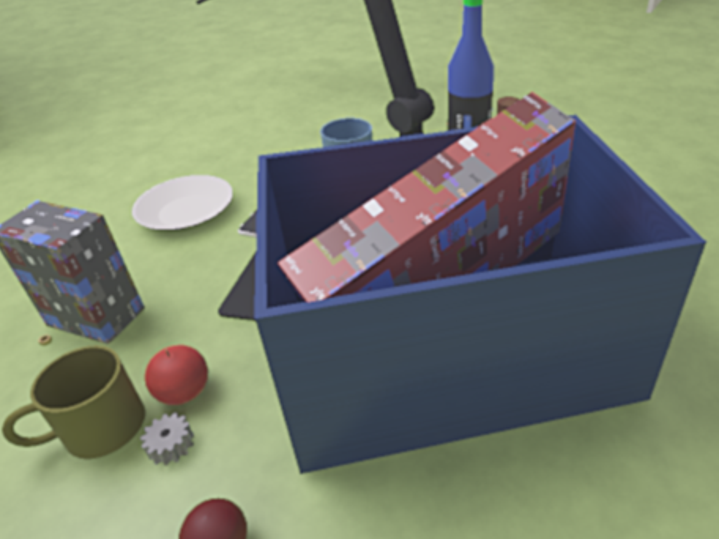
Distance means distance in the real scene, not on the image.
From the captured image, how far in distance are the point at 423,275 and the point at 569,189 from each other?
0.277m

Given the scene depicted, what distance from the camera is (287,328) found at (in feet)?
1.479

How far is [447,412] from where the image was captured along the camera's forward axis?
553 millimetres

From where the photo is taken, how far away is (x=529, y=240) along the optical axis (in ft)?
2.044

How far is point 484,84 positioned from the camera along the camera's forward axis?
86.5 centimetres

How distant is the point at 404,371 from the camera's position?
19.85 inches

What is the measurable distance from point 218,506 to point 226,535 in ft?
0.080

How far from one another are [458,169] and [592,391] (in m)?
0.273

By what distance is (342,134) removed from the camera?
96.2 centimetres

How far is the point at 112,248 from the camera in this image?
0.717m

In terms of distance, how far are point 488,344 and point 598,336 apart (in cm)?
11.0

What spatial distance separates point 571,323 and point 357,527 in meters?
0.271

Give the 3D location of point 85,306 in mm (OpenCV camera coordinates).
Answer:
(-321, 42, 706)

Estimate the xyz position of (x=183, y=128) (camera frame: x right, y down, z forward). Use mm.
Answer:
(-368, -299, 1215)

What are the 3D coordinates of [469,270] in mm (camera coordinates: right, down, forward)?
(115, 1, 584)

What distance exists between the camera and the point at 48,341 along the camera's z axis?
2.482 feet

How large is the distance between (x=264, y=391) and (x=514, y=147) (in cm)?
39.0

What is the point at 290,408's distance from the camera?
514 millimetres
